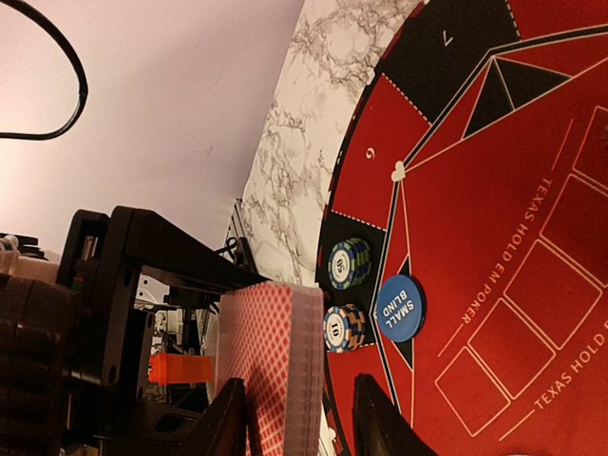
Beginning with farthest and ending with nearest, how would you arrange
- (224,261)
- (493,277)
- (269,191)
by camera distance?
(269,191)
(493,277)
(224,261)

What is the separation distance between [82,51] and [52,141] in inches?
7.52

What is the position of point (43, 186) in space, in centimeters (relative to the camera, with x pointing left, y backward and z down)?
(54.6, -56.0, -8.4)

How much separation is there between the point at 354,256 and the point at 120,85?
523mm

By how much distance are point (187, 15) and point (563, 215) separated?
0.586 meters

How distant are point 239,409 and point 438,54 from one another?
0.249 meters

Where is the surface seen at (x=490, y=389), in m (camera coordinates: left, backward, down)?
(-0.107, -0.144, 0.090)

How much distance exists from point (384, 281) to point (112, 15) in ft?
1.914

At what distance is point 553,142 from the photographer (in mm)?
128

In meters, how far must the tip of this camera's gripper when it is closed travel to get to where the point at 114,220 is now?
0.091

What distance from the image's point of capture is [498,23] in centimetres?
15.4

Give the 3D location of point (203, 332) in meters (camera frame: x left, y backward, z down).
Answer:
(0.278, -0.927, 0.321)

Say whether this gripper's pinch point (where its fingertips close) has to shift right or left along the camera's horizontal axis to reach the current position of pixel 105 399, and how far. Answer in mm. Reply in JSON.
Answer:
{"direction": "left", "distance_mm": 78}

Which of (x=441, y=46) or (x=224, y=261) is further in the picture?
(x=441, y=46)

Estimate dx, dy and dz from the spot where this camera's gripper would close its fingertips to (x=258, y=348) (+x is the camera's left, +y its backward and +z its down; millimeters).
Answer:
(13, -3, -14)

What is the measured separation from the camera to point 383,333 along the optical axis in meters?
0.234

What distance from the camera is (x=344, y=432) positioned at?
256mm

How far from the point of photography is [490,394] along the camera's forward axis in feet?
0.469

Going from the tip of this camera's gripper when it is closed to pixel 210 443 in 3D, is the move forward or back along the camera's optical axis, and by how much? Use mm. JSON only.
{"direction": "back", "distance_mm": 34}

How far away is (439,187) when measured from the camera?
0.203 metres

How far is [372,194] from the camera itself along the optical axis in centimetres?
26.8

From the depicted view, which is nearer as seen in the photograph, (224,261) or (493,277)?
(224,261)

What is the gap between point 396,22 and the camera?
0.254 meters

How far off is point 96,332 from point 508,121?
224mm

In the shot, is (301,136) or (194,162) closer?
(301,136)

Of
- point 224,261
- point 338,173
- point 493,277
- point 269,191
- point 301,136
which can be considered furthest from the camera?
point 269,191

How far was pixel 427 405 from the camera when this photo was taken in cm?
18.2
